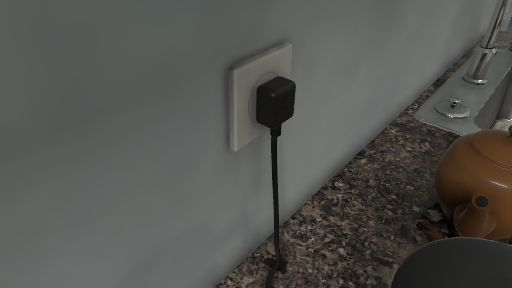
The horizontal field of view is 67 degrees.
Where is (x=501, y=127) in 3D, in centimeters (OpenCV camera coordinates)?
(68.4, -4.6, 107.4)

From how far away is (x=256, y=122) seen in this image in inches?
14.48

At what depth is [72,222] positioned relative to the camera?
257 mm

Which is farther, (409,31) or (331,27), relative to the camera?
(409,31)

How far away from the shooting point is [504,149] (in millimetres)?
464

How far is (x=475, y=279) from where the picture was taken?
0.199 meters

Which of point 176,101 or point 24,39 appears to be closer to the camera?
point 24,39

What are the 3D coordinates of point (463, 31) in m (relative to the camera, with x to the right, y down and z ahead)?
(0.516, -0.280, 0.959)

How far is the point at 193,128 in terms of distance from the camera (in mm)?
315

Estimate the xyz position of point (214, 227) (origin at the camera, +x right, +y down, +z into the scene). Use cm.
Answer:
(-4.3, 8.7, 40.0)

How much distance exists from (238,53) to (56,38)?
0.497 ft

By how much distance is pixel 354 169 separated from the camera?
63.2cm

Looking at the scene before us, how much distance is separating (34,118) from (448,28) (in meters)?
0.854

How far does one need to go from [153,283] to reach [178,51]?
0.214 metres

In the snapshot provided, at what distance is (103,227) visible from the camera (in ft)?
0.920

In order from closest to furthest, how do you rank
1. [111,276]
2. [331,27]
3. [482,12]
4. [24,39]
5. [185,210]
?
[24,39]
[111,276]
[185,210]
[331,27]
[482,12]

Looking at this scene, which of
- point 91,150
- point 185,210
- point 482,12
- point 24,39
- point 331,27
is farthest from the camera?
point 482,12

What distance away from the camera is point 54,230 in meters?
0.249

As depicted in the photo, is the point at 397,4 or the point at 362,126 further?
the point at 362,126

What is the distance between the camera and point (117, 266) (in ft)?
1.010

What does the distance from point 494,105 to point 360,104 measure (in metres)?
0.587

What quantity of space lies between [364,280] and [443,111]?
46.6cm

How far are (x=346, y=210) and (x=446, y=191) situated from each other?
133 millimetres
